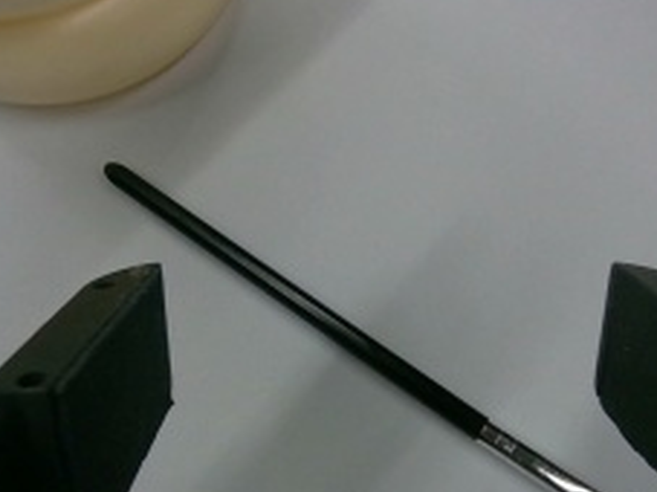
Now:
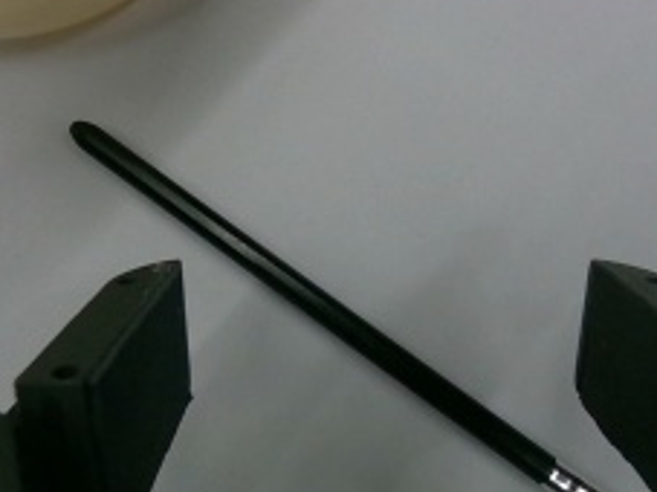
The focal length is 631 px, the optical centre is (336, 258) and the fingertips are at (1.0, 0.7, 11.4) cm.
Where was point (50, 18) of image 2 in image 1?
[96, 86]
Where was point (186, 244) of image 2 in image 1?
[194, 258]
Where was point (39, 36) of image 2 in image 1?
[86, 101]
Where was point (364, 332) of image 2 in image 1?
[353, 334]
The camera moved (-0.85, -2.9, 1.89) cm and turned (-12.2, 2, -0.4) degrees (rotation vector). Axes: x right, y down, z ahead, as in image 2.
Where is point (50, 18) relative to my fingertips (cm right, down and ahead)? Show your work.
In image 1: (96, 86)
Lens distortion: small
With the camera's turn undone = (96, 86) rotated by (12.2, -2, 0.4) degrees = (50, -76)
Parallax in y = -76 - 18 = -94 px
Pixels from centre = -76 - 258 = -334 px
Depth = (focal length * move down - pixels from centre * move ahead) / parallax = (631 * (-2.9) - (-334) * 1.89) / (-94) = (-1829.9 - (-631.26)) / (-94) = -1198.64 / (-94) = 12.8 cm
Right of the camera = (x - centre x) * depth / focal length = (50 - 336) * 12.8 / 631 = -5.8 cm
Down from the camera = (y - centre y) * depth / focal length = (18 - 258) * 12.8 / 631 = -4.9 cm
Offset = (right, down, depth) - fingertips = (-5.8, -4.9, 12.8) - (1.0, 0.7, 11.4) = (-6.8, -5.6, 1.4) cm
Between the fingers? no
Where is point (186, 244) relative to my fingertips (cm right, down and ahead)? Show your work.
In image 1: (194, 258)
Lens distortion: small
With the camera's turn undone = (194, 258) rotated by (12.2, -2, 0.4) degrees = (167, 120)
Parallax in y = 120 - 244 = -124 px
Pixels from centre = 120 - 258 = -138 px
Depth = (focal length * move down - pixels from centre * move ahead) / parallax = (631 * (-2.9) - (-138) * 1.89) / (-124) = (-1829.9 - (-260.82)) / (-124) = -1569.08 / (-124) = 12.7 cm
Right of the camera = (x - centre x) * depth / focal length = (186 - 336) * 12.7 / 631 = -3.0 cm
Down from the camera = (y - centre y) * depth / focal length = (244 - 258) * 12.7 / 631 = -0.3 cm
Offset = (right, down, depth) - fingertips = (-3.0, -0.3, 12.7) - (1.0, 0.7, 11.4) = (-4.0, -1.0, 1.3) cm
Between the fingers? no
